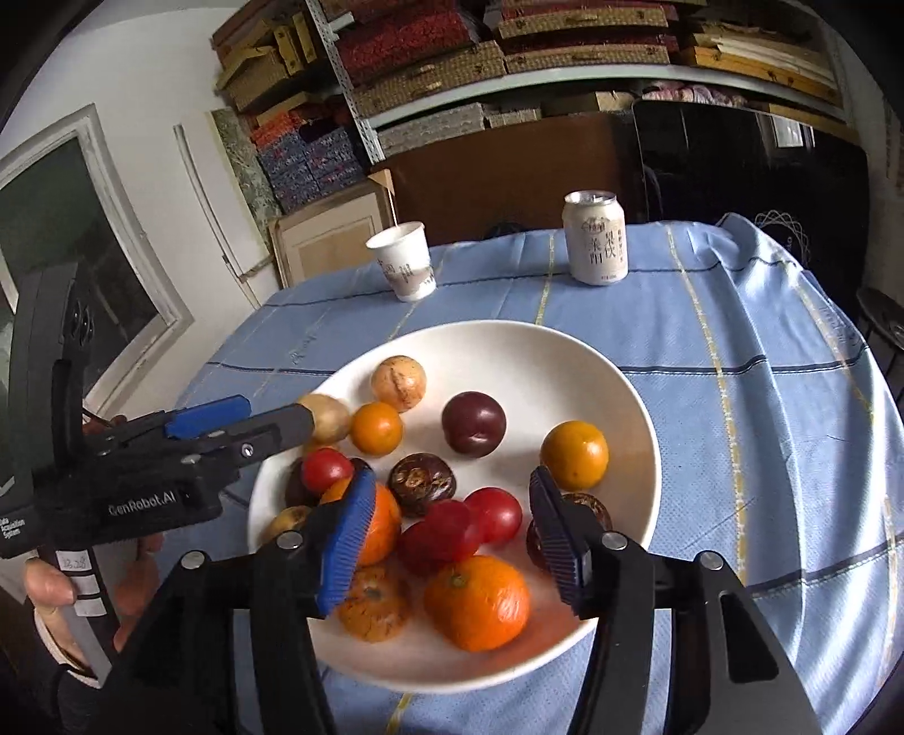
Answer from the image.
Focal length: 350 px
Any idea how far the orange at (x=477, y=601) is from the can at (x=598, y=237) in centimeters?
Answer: 31.6
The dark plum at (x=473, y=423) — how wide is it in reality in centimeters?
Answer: 3.8
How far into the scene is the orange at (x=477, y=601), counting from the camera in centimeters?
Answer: 11.9
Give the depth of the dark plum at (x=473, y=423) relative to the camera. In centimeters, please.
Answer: 19.9
